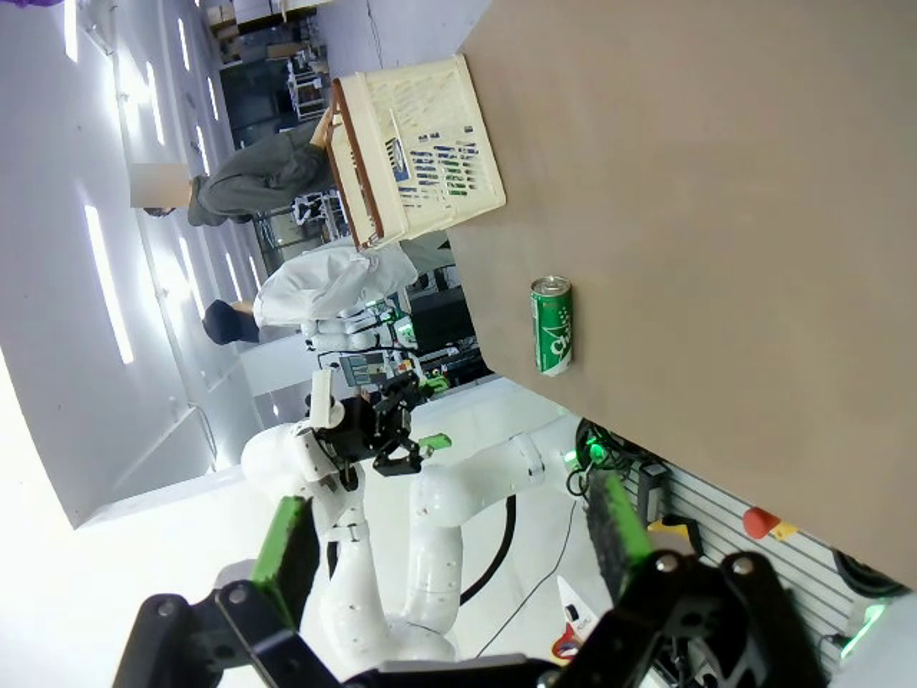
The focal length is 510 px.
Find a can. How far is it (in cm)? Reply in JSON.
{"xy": [552, 297], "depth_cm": 64.6}
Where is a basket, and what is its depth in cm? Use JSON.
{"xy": [409, 146], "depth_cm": 70.7}
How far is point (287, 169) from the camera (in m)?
1.736
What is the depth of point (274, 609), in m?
0.090
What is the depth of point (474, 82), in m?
0.719
